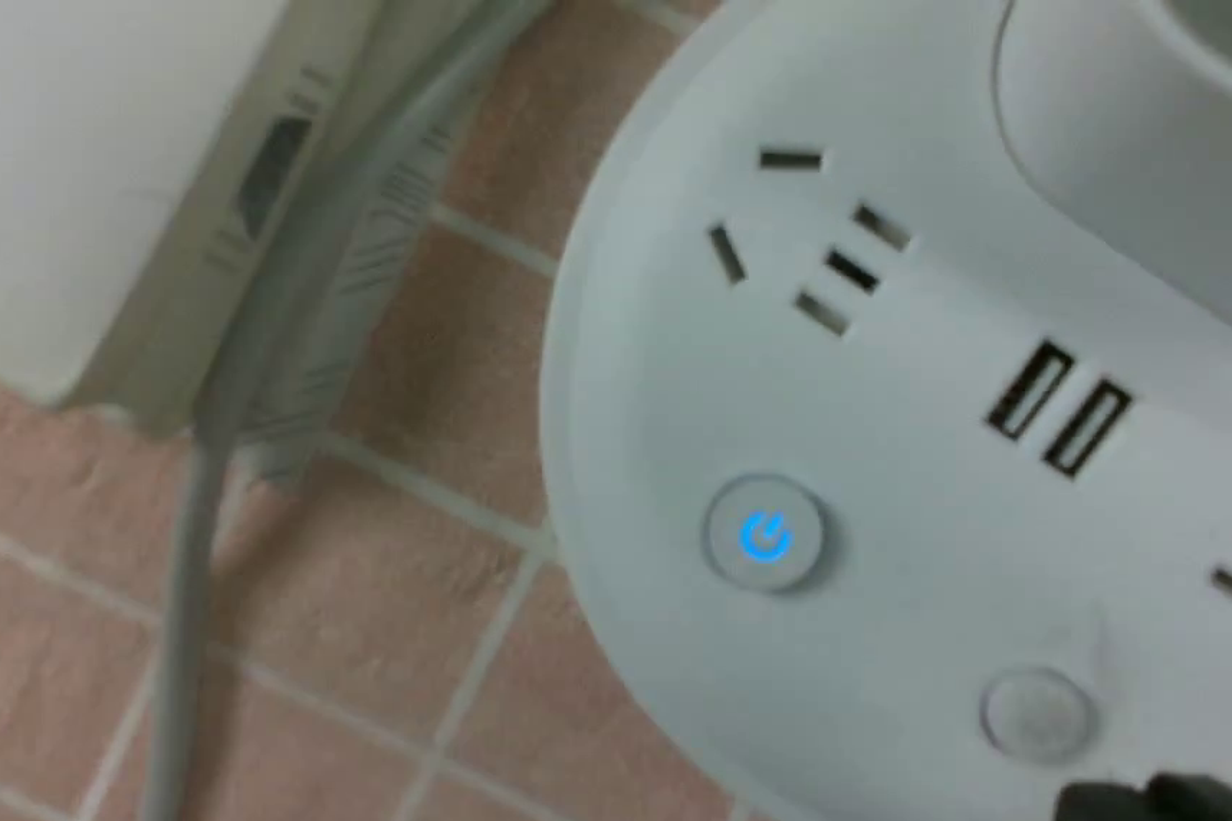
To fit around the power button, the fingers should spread 1.5 centimetres.
